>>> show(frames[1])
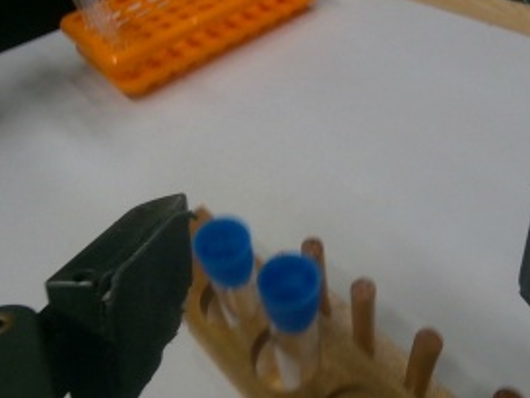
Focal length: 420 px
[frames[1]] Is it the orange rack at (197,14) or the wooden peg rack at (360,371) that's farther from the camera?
the orange rack
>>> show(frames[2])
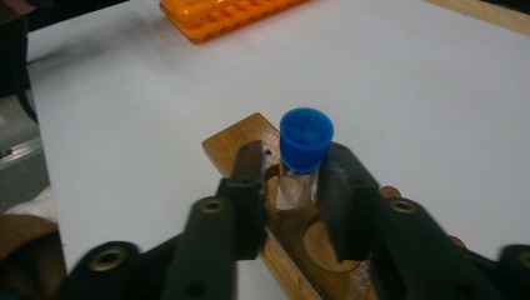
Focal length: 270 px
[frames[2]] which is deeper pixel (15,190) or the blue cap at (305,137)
pixel (15,190)
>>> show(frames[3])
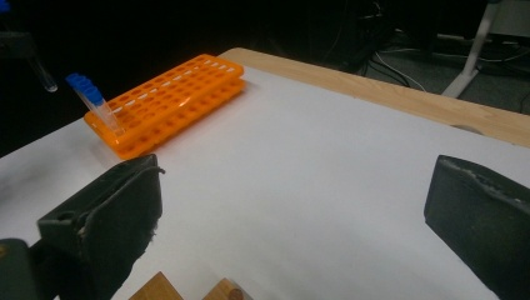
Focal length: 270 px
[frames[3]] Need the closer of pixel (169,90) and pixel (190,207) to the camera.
pixel (190,207)
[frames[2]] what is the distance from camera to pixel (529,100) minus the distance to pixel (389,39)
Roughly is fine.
-8 centimetres
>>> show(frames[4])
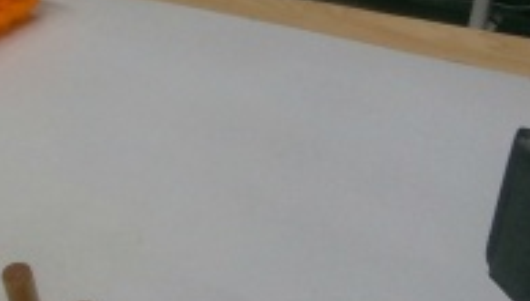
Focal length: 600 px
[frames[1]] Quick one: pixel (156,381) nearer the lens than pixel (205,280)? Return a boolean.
false
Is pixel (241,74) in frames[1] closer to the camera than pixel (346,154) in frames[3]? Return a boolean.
false
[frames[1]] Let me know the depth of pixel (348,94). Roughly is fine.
36 centimetres
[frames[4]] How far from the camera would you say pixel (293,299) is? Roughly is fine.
27 centimetres
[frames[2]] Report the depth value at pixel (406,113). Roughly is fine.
25 centimetres
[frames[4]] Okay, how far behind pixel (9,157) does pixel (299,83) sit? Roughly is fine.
7 centimetres
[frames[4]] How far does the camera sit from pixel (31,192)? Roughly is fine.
31 centimetres
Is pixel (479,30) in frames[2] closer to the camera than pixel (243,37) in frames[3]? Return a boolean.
true
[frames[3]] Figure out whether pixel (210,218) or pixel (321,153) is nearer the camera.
pixel (210,218)
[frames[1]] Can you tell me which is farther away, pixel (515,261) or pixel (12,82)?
pixel (12,82)
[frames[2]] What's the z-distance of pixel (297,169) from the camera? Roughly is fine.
8 centimetres
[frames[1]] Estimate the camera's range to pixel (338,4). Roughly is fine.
47 centimetres
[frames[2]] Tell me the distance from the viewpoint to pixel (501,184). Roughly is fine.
20 centimetres
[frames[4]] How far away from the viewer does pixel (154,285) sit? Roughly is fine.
27 centimetres
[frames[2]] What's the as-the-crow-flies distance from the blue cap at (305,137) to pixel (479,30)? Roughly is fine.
38 centimetres
